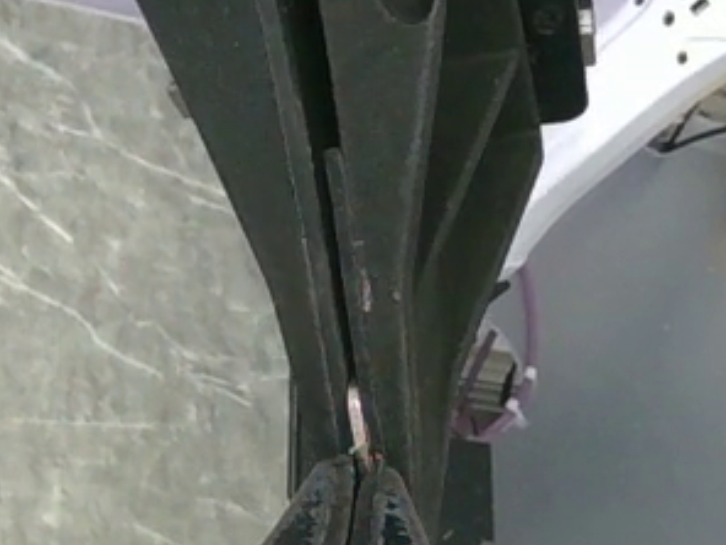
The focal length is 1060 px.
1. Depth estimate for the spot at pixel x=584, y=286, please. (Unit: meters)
0.777 meters
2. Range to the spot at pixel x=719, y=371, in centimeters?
77.5 centimeters
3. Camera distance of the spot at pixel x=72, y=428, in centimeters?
59.7 centimeters
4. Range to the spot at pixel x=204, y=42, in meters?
0.144 meters
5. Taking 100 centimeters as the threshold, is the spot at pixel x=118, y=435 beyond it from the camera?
no
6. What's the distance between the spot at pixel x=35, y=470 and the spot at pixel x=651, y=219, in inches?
19.8 inches
